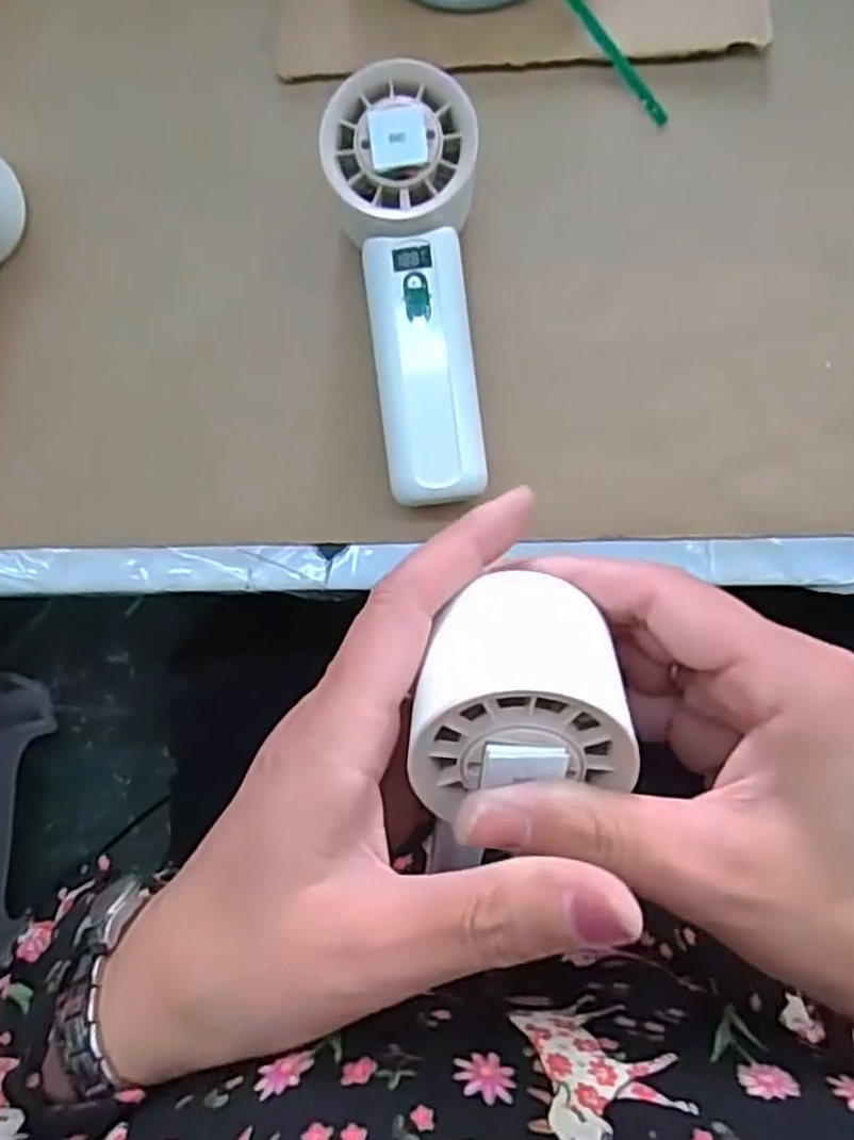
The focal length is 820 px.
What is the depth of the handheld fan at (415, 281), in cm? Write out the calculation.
Opposite edges: (398, 57), (409, 505)
Real size ≈ 17.3 cm
Size in the image = sqrt((409 - 398)^2 + (505 - 57)^2) = 448 px
Distance from the camera = focal length * real size / size in the image = 820 * 17.3 / 448 = 31.7 cm
